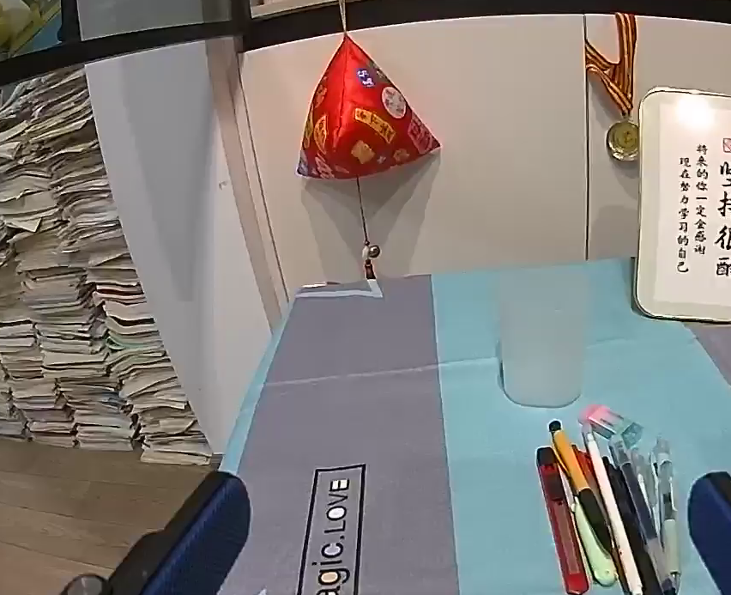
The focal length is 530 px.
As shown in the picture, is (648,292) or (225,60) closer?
(648,292)

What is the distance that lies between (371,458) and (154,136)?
62.0 centimetres

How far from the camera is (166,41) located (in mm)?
539

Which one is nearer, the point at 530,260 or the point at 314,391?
the point at 314,391

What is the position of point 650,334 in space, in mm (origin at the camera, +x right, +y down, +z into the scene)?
(273, 34, 453)

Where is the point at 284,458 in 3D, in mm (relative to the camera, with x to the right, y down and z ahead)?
(-68, 126, 402)

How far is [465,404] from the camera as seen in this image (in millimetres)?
421

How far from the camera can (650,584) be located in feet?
0.750

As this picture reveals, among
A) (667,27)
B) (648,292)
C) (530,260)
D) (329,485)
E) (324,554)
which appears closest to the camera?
(324,554)

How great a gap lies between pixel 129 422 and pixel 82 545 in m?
0.329

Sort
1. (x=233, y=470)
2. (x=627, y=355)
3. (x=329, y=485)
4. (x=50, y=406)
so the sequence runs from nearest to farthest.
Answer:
(x=329, y=485)
(x=233, y=470)
(x=627, y=355)
(x=50, y=406)

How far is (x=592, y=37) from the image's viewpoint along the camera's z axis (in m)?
0.649

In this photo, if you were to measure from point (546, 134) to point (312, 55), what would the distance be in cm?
37.0

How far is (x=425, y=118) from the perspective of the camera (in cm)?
75.0

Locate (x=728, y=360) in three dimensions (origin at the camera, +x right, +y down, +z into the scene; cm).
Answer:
(32.7, 5.5, 39.3)

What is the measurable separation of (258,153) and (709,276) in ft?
2.180

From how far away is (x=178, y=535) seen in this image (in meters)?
0.087

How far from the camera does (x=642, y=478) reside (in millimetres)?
307

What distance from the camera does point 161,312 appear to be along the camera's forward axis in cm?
90.8

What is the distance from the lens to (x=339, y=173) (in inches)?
28.30

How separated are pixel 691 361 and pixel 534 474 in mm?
199

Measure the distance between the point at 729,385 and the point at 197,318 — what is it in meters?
0.812

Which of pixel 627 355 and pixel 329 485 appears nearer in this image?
pixel 329 485
